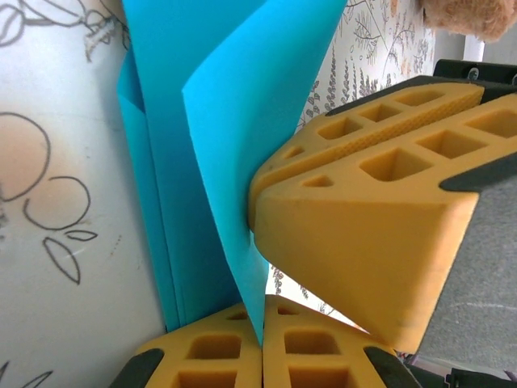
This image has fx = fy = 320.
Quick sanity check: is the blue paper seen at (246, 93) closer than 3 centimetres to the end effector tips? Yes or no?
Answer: No
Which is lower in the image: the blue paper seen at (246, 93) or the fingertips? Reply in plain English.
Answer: In the image, the fingertips appear lower than the blue paper seen at (246, 93).
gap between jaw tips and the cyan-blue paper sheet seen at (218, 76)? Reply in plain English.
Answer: The gap between the jaw tips and the cyan-blue paper sheet seen at (218, 76) is about 0.068 metres.
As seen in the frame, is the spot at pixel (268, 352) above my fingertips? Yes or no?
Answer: No.
